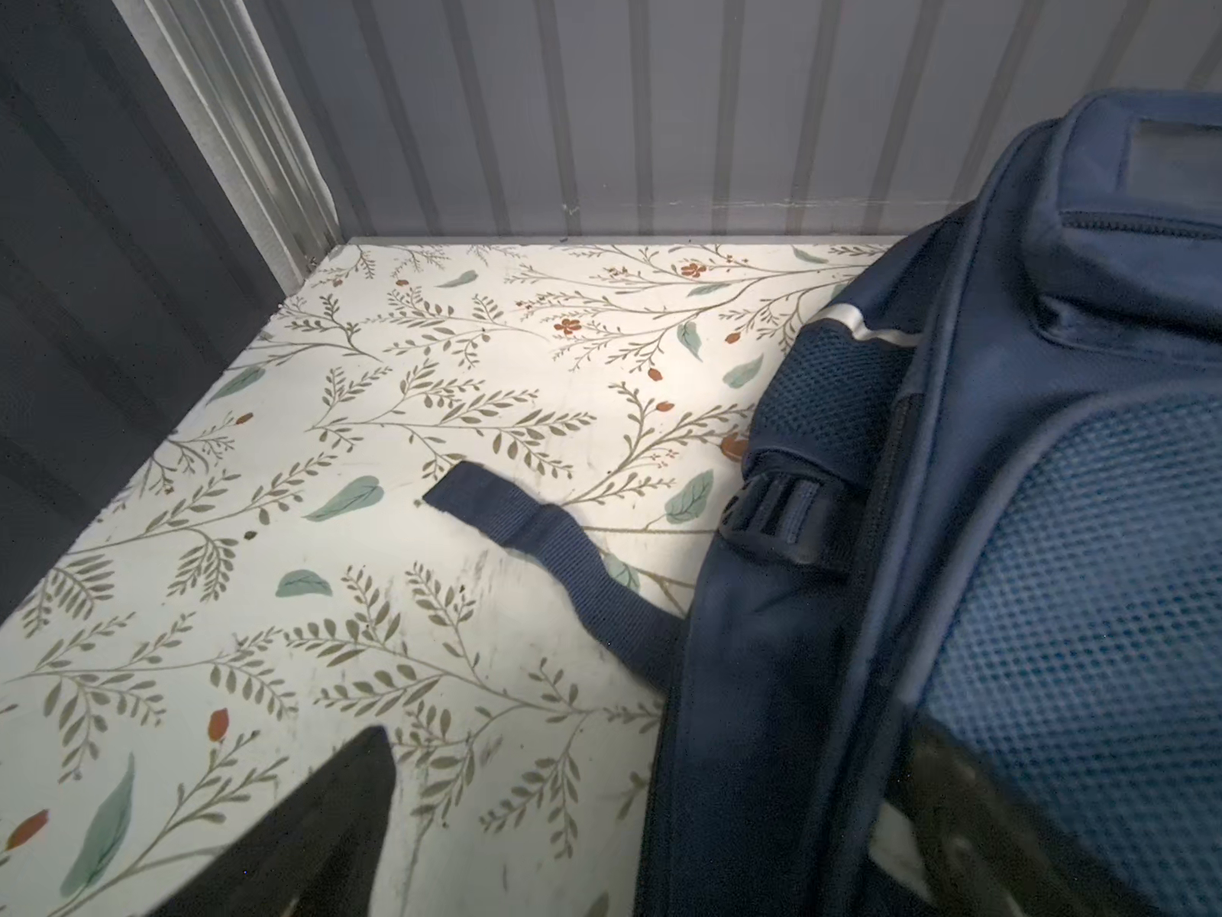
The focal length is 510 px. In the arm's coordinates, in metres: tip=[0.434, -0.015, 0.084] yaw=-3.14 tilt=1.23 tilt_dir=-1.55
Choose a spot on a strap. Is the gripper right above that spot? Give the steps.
Strap: pixel (547, 556)
Spot straight below the gripper: (650, 812)
Error right in the image ≈ -0.040 m
Error up in the image ≈ 0.085 m
Image right, in the arm's axes = (cos(yaw), sin(yaw)) = (cos(-3.14), sin(-3.14)) = (-1.000, -0.002)
Image up, in the arm's axes = (-sin(yaw), cos(yaw)) = (0.002, -1.000)
Move = error right · image right + error up · image up = -0.040 · (-1.000, -0.002) + 0.085 · (0.002, -1.000) = (0.040, -0.085) m
New position = tip + move = (0.434, -0.015) + (0.040, -0.085) = (0.474, -0.100) m
Distance to move = √(0.040² + (-0.085)²) = 0.094 m
Lined up (within 0.02 m)? 0.094 ≥ 0.02, so no
